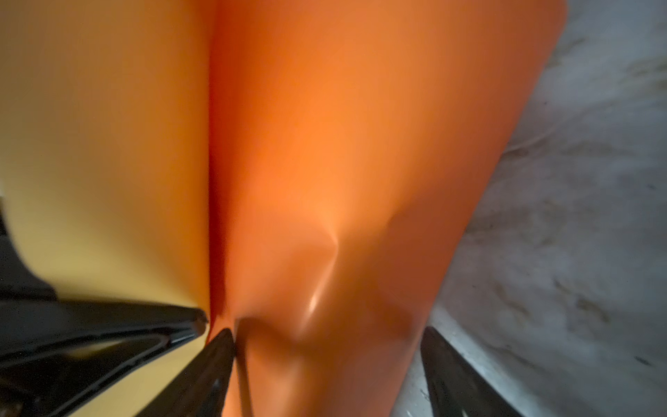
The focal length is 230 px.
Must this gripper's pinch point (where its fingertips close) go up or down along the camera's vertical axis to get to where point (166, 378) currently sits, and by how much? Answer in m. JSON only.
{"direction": "down", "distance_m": 0.017}

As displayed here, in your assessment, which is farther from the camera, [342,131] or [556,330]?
[556,330]

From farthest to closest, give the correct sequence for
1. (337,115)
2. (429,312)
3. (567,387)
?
1. (429,312)
2. (567,387)
3. (337,115)

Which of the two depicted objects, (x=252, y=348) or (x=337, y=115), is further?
(x=252, y=348)

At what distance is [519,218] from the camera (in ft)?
0.306

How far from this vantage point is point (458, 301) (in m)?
0.107

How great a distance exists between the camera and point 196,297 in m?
0.099

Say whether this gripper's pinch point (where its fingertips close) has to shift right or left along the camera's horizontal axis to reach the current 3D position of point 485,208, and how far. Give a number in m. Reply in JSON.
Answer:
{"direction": "right", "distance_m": 0.067}

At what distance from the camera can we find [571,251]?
0.083m

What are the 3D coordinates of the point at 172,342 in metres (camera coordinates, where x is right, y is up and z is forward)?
(-0.059, -0.048, 0.089)

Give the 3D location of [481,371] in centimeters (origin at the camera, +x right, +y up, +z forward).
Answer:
(6.5, -6.5, 9.9)

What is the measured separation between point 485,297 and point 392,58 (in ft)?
0.317

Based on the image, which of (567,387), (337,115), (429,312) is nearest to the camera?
(337,115)

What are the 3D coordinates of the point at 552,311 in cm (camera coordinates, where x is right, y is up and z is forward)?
(8.2, -3.6, 8.5)

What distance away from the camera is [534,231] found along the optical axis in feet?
0.296

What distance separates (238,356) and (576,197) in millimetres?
139

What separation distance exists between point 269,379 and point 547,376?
4.00 inches

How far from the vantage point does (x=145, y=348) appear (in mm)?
85

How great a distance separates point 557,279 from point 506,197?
0.105 ft

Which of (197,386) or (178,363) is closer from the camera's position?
(197,386)

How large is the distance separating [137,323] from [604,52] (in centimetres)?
18.1

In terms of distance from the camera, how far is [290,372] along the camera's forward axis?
0.266 ft

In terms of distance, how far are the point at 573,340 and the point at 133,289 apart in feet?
0.514

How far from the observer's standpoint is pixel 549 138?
0.089 meters

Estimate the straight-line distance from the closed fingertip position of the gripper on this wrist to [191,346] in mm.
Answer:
58

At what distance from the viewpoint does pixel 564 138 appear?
86 millimetres

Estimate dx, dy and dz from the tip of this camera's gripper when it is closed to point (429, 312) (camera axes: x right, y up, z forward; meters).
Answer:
(0.048, 0.003, 0.018)
